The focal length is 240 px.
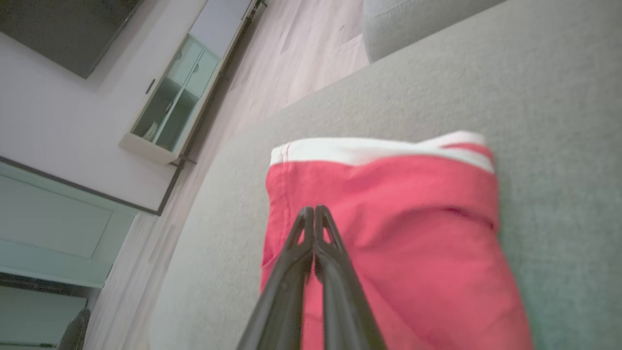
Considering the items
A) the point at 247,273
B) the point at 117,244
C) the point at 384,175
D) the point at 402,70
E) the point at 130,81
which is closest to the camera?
the point at 384,175

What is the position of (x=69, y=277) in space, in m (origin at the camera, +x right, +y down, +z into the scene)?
(-2.299, 0.794, 2.171)

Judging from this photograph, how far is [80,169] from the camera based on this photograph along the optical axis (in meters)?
1.67

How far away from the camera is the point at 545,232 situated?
4.51 inches

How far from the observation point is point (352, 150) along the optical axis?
16.1 cm

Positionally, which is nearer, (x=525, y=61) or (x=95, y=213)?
(x=525, y=61)

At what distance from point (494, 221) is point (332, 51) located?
1.26m

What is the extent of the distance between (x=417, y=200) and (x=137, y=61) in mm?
2639

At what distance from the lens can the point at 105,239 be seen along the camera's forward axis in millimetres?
2425

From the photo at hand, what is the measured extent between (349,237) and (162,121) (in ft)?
7.20

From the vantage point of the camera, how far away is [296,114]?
372 millimetres

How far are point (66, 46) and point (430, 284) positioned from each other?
2542 millimetres

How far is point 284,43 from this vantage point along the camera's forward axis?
1690mm

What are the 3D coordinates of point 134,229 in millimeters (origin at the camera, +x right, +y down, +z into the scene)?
(-1895, 373, 2527)

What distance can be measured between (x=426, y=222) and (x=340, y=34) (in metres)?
1.33

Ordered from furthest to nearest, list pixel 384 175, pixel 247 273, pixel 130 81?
pixel 130 81
pixel 247 273
pixel 384 175

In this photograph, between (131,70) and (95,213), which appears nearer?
(131,70)

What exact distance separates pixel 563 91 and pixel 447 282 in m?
0.14

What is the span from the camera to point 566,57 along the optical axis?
0.14 metres

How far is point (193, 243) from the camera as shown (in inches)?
17.07

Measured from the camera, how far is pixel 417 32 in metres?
0.38

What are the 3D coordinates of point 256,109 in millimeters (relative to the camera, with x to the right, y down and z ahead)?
(-348, -544, 1532)

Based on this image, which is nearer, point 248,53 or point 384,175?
point 384,175
